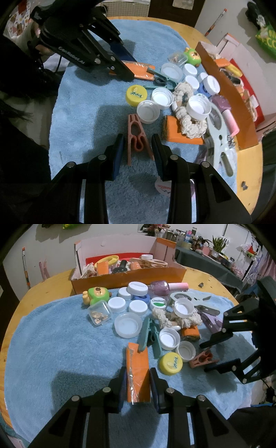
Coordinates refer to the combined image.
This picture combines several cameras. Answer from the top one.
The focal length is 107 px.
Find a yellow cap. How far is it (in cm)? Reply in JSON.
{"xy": [136, 95], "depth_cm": 14.2}
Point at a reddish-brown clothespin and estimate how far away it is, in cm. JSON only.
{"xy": [136, 137], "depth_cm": 11.8}
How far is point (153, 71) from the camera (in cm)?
15.7
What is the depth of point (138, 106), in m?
0.136
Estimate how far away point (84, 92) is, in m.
0.153
